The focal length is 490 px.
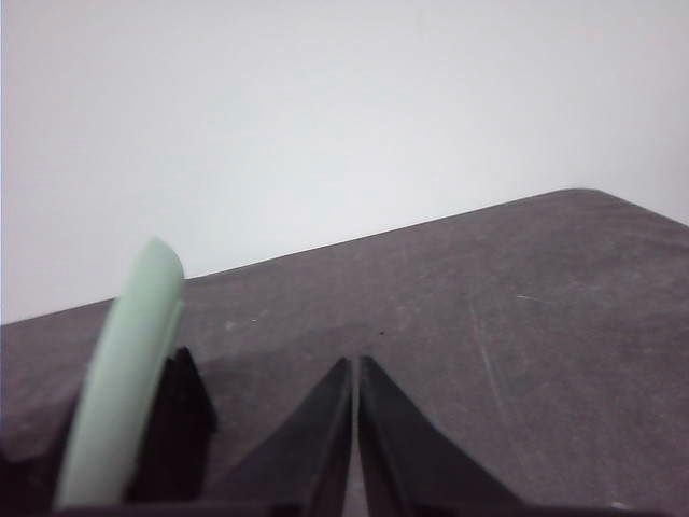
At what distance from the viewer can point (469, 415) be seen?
364 mm

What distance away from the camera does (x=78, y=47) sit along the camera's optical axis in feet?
1.97

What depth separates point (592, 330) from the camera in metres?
0.43

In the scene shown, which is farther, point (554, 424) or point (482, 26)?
point (482, 26)

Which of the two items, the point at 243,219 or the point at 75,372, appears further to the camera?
the point at 243,219

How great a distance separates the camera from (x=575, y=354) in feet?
1.32

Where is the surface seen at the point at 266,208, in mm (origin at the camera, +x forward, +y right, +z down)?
(716, -129, -72)

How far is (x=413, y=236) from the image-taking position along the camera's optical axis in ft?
2.37

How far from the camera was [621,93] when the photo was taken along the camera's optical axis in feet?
2.29

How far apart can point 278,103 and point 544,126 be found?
38.0cm

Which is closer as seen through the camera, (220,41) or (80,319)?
(220,41)

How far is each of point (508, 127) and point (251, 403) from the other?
0.52m

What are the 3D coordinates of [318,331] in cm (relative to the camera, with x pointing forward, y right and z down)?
(52.2, -3.8, 8.0)

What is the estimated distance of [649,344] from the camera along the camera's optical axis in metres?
0.40

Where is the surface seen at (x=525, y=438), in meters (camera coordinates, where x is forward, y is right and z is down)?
(0.334, 0.117, 0.124)

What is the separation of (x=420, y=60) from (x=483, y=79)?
94 millimetres

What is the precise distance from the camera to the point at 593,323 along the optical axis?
436 millimetres

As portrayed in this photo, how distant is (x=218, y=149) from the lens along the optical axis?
0.67 m

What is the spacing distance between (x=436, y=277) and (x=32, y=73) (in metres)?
0.56

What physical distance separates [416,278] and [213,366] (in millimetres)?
253

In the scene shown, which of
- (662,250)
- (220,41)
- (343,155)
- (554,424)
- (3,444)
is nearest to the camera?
(554,424)

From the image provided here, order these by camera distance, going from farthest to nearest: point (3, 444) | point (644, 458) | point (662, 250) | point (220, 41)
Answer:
point (220, 41) > point (662, 250) > point (3, 444) > point (644, 458)

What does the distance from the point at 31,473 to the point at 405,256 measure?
0.46m
